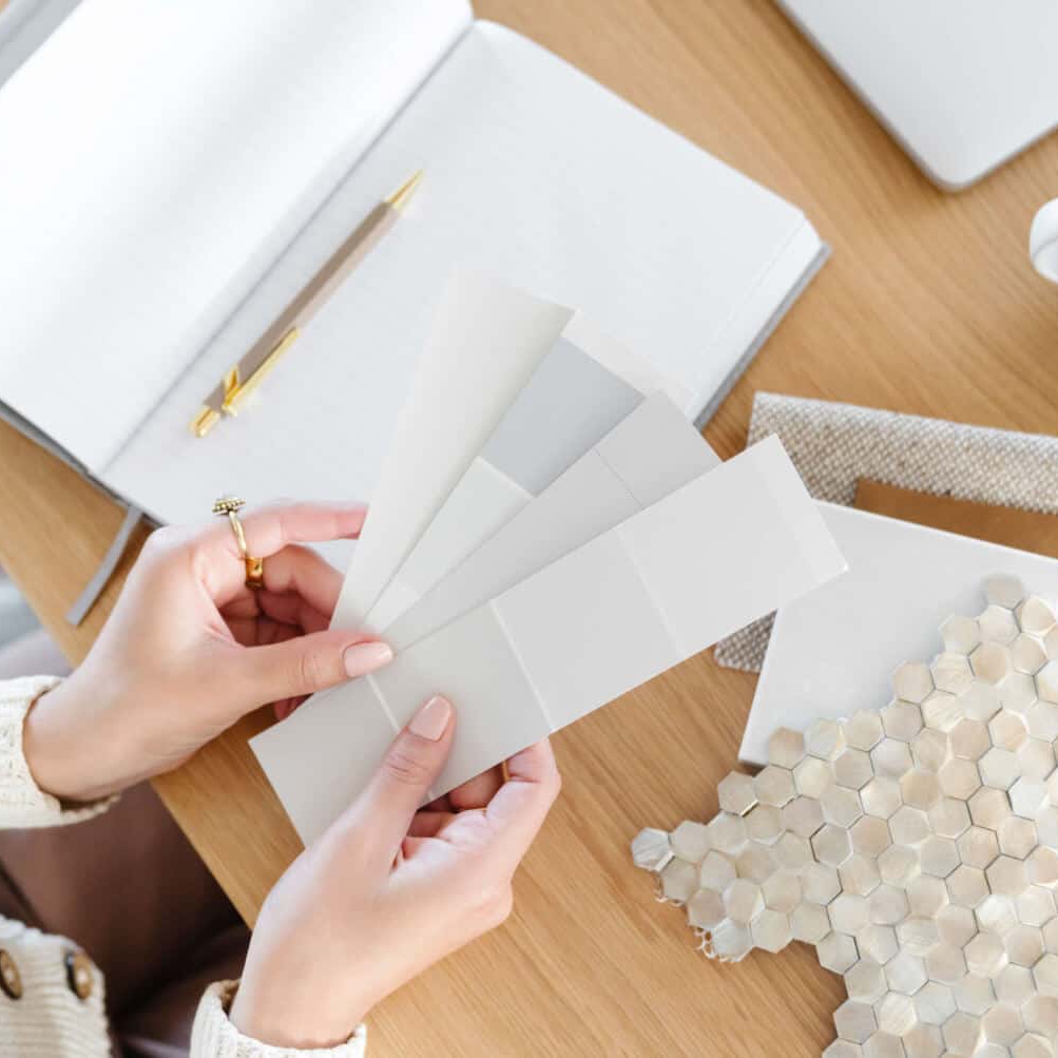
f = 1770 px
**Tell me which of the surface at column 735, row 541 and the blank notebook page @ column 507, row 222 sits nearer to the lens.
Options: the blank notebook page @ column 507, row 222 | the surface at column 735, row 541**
the surface at column 735, row 541

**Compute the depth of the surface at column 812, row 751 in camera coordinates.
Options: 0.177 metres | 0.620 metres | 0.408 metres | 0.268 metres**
0.620 metres

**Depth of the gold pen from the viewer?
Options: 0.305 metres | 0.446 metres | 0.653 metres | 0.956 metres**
0.653 metres

